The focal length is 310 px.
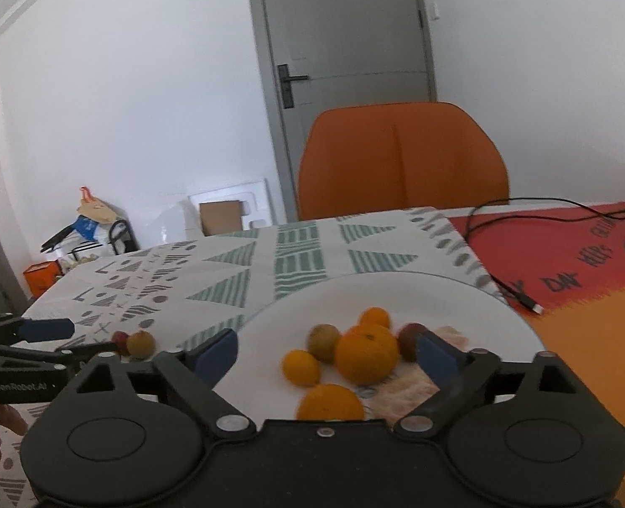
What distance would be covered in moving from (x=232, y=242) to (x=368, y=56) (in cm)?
136.7

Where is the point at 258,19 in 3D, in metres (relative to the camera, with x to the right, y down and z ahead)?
(-0.281, -1.169, 1.228)

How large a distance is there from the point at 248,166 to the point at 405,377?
1.566m

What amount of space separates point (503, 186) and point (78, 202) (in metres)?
2.261

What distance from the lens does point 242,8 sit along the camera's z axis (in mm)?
1206

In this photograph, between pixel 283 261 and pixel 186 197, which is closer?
pixel 283 261

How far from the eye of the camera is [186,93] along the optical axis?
1407 mm

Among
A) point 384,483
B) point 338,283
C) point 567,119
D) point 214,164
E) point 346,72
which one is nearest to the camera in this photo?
point 384,483

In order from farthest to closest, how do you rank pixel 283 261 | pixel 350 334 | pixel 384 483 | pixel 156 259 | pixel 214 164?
pixel 214 164 → pixel 156 259 → pixel 283 261 → pixel 350 334 → pixel 384 483

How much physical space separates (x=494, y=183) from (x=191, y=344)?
0.645m

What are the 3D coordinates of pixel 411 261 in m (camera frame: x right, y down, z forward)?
(0.105, 0.007, 0.323)

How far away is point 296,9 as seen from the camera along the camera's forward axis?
121.2cm

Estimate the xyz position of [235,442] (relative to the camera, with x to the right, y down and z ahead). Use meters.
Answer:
(-0.015, 0.036, 0.050)

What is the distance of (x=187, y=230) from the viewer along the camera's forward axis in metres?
1.536

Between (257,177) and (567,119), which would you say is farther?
(257,177)

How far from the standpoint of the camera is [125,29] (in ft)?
3.920

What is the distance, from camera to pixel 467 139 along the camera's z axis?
2.010ft

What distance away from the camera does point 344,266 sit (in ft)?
1.096

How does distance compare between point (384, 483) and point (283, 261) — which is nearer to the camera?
point (384, 483)

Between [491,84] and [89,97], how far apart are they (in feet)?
6.825

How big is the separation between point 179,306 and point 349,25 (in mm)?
1552

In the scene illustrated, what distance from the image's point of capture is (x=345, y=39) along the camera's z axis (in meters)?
1.288

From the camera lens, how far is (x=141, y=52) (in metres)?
1.277
